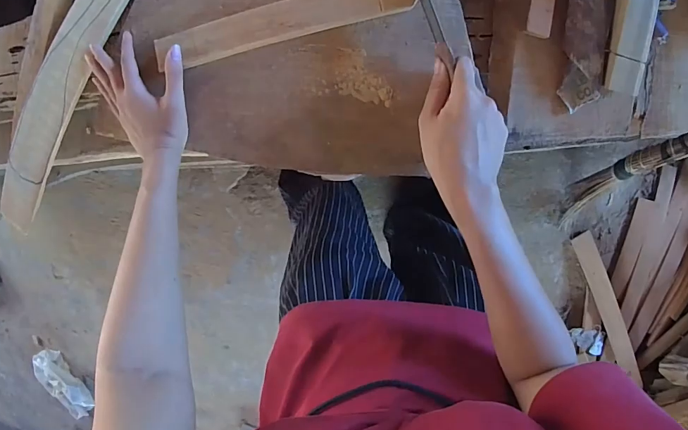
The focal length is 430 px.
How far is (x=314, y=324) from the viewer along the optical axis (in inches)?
20.68

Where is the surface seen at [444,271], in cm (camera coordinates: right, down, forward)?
(14.2, 8.4, 61.0)

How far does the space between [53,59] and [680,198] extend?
185.5 centimetres

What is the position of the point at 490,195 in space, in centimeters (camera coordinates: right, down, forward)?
(12.8, -1.5, 36.7)

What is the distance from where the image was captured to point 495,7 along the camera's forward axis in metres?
0.40

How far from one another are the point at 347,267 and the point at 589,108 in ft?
1.22

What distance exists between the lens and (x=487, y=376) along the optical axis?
429 millimetres

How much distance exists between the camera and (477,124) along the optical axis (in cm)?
35.1

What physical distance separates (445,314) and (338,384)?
153mm

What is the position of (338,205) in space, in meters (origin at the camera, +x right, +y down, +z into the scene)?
(-0.010, -0.016, 0.745)

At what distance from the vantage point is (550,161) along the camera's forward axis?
127.5cm

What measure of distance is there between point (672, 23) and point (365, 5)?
37.5 cm

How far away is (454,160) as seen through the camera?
35.9cm

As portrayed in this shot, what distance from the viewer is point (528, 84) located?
0.41 metres

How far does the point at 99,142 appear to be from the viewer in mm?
628

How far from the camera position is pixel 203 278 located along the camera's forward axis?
1.43 m
